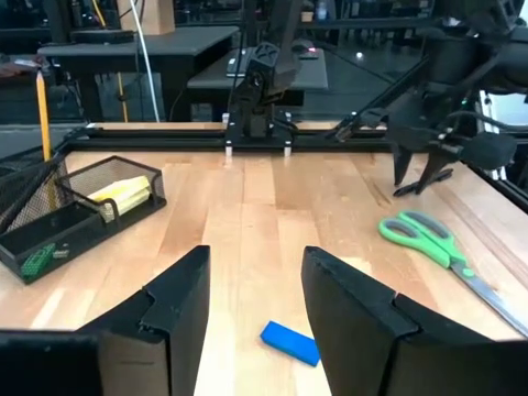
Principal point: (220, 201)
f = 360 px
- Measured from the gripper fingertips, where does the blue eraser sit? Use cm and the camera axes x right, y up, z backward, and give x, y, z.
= (4.1, -9.6, -18.8)
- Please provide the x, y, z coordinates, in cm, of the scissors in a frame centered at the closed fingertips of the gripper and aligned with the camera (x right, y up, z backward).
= (21.5, -1.5, -31.0)
